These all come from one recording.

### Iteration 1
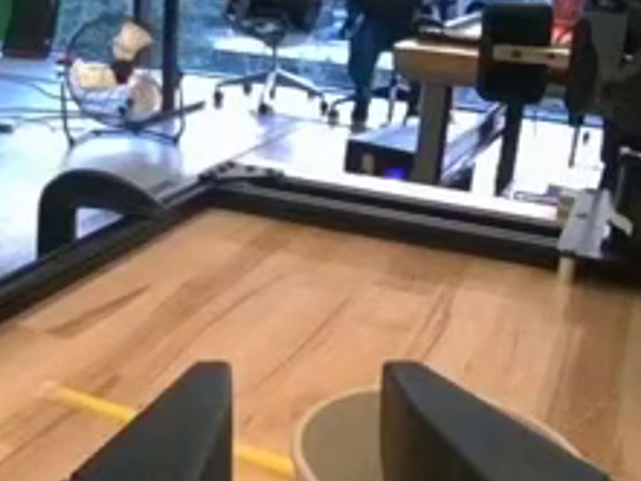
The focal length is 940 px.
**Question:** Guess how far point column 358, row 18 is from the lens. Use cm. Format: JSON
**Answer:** {"estimate_cm": 438.1}


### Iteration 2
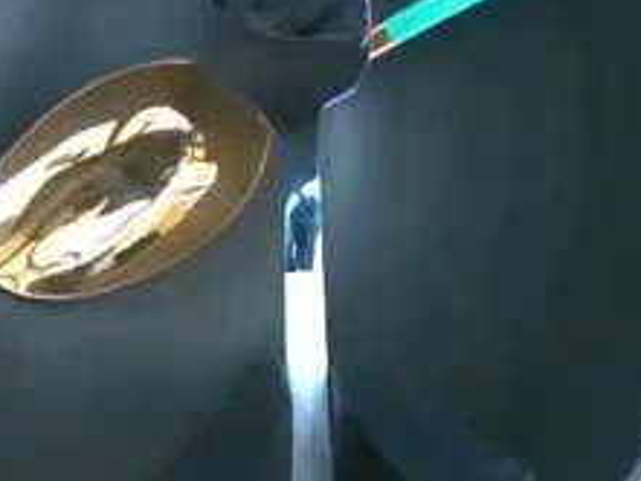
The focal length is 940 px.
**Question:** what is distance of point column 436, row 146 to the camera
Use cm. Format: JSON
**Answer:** {"estimate_cm": 19.0}

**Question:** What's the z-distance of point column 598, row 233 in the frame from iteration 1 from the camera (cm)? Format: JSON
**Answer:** {"estimate_cm": 77.2}

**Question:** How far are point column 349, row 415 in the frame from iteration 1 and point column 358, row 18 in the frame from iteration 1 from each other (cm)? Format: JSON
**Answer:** {"estimate_cm": 422.3}


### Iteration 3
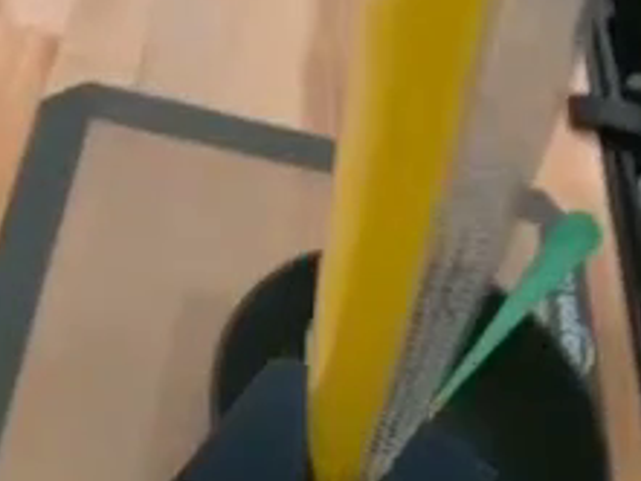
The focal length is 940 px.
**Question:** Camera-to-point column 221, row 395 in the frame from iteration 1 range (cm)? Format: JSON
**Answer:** {"estimate_cm": 9.5}

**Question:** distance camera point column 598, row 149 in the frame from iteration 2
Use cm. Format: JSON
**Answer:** {"estimate_cm": 17.6}


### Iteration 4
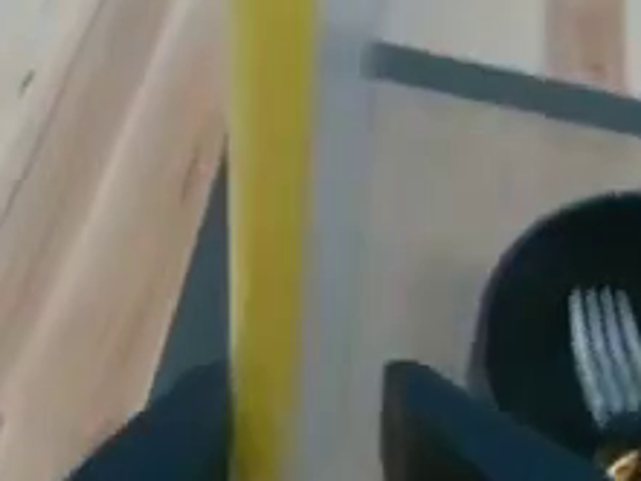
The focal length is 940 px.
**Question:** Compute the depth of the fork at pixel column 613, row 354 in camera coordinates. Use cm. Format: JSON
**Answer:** {"estimate_cm": 35.1}

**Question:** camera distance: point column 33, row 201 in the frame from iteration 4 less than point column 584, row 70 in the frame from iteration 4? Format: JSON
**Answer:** {"estimate": true}

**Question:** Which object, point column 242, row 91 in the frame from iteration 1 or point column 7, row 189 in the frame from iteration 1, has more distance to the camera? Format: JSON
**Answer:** {"estimate": "point column 242, row 91 in the frame from iteration 1"}

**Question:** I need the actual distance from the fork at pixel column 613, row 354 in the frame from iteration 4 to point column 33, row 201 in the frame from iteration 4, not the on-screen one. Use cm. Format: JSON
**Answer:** {"estimate_cm": 23.3}

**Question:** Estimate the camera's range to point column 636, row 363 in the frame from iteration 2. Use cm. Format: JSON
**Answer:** {"estimate_cm": 16.3}

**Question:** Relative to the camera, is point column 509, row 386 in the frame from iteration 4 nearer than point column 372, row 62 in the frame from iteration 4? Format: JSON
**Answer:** {"estimate": true}

